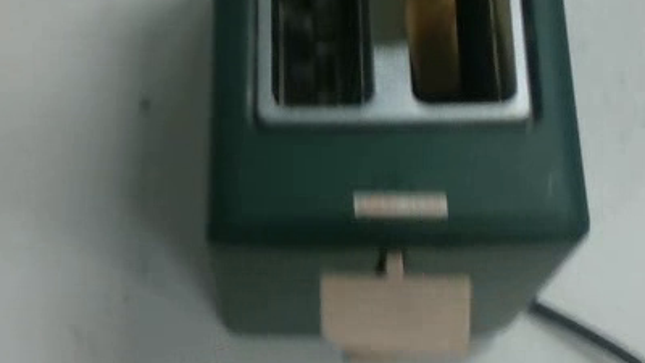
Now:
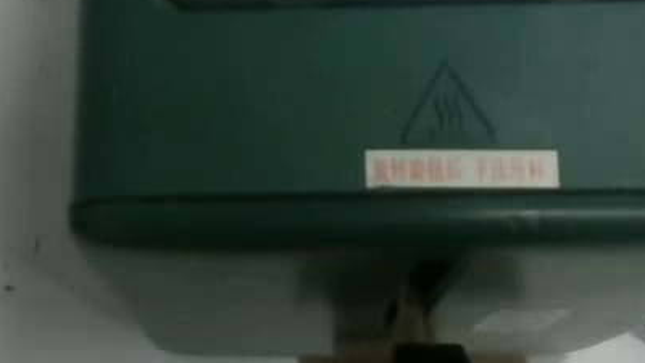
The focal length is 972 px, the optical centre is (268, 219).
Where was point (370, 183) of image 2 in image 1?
[356, 214]
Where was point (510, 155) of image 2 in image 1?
[424, 201]
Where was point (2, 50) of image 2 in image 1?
[121, 140]
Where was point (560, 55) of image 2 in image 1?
[449, 152]
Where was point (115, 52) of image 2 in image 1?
[230, 150]
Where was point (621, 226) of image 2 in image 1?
[478, 236]
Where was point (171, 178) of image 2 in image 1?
[259, 211]
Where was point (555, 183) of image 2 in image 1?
[445, 214]
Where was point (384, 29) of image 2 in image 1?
[363, 139]
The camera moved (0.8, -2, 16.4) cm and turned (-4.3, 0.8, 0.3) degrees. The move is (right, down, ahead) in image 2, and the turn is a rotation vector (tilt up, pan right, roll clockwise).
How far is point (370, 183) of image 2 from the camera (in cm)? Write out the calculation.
In image 1: (356, 214)
Lens distortion: small
With the camera's turn undone = (356, 214) rotated by (4.3, -0.8, -0.3) degrees = (342, 141)
Shift in y = 141 - 183 = -42 px
Pixels from centre = 141 - 219 = -78 px
Depth = (focal length * move down - pixels from centre * move ahead) / shift = (972 * (-2) - (-78) * 16.4) / (-42) = (-1944 - (-1279.2)) / (-42) = -664.8 / (-42) = 15.8 cm
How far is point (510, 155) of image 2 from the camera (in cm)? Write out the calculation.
In image 1: (424, 201)
Lens distortion: small
With the camera's turn undone = (424, 201) rotated by (4.3, -0.8, -0.3) degrees = (410, 127)
Shift in x = 410 - 510 = -100 px
Pixels from centre = 410 - 268 = 142 px
Depth = (focal length * move right - pixels from centre * move ahead) / shift = (972 * 0.8 - 142 * 16.4) / (-100) = (777.6 - 2328.8) / (-100) = -1551.2 / (-100) = 15.5 cm
